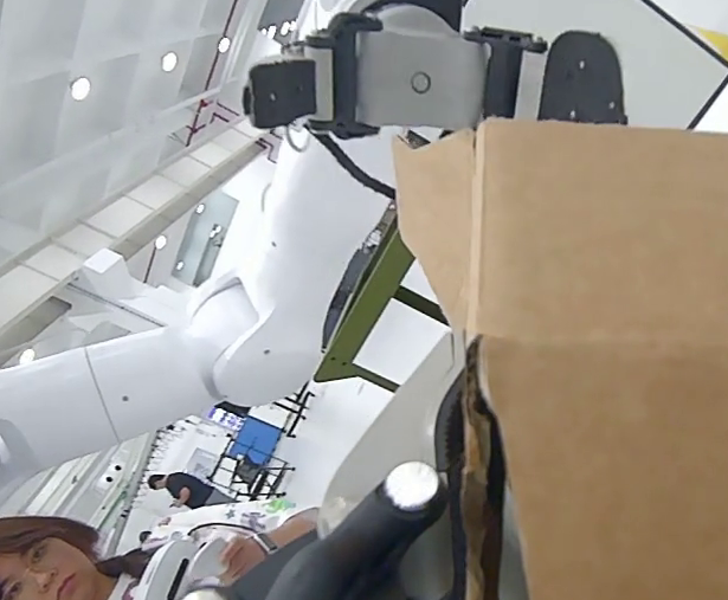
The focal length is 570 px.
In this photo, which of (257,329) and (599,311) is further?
(257,329)

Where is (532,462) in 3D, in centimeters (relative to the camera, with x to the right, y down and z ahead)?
(1.9, 1.9, 6.4)

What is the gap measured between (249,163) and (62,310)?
243.2 cm

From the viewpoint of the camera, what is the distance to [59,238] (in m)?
6.377

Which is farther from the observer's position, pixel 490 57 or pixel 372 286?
pixel 372 286

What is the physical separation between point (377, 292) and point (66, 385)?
1.936 ft

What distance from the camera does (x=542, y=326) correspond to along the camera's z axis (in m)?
0.075

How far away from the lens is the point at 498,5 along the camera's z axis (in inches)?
56.48

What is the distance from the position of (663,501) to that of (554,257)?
4.3 cm

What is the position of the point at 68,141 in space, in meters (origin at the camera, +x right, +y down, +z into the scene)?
(-2.814, -1.541, 6.178)

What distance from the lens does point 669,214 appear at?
0.315 feet

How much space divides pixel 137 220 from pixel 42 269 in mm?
1017

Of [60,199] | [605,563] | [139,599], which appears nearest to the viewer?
[605,563]

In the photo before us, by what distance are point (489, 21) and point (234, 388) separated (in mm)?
1307

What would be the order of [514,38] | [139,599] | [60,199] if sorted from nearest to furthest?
[514,38] → [139,599] → [60,199]

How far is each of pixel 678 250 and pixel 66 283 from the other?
6472 millimetres

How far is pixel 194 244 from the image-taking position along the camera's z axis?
22.140 ft

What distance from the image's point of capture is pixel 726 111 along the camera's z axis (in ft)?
1.429

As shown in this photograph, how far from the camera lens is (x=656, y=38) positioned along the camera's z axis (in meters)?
1.248

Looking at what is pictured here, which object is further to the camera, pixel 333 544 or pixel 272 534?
pixel 272 534

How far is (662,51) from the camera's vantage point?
125.1 centimetres

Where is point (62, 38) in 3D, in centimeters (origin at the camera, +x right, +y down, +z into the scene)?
(-254.0, -223.5, 543.2)

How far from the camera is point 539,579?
0.058 metres
